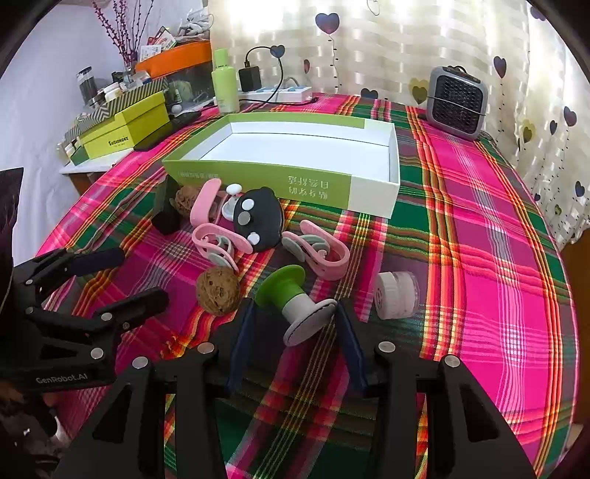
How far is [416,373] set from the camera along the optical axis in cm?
6.3

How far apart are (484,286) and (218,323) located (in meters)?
0.188

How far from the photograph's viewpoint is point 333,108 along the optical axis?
15.04 inches

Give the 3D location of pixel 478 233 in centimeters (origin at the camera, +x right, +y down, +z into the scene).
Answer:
(16.9, -1.3, 15.6)

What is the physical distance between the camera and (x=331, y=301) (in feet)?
0.344

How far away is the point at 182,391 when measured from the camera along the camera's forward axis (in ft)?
0.169

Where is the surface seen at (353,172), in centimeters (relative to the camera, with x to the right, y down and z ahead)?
(6.1, -7.6, 21.7)

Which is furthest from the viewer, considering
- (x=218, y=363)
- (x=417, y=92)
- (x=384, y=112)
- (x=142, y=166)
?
(x=417, y=92)

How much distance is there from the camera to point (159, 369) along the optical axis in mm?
65

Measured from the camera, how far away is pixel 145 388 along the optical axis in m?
0.050

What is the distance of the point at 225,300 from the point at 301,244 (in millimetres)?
59

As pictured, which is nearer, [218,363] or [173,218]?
[218,363]

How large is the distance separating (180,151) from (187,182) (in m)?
0.049

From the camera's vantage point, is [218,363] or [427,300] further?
[427,300]

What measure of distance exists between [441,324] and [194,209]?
0.197 meters

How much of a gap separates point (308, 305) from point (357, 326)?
27 millimetres

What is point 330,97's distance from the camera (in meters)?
0.447

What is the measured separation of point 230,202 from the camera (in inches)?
6.82

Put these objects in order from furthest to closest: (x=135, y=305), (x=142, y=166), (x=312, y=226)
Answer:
(x=142, y=166) > (x=312, y=226) > (x=135, y=305)

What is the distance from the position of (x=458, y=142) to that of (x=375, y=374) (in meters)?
0.413

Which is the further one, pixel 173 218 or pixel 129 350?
pixel 173 218

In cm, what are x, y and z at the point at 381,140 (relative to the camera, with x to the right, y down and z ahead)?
(11.3, -13.6, 25.2)

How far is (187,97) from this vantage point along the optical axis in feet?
1.672
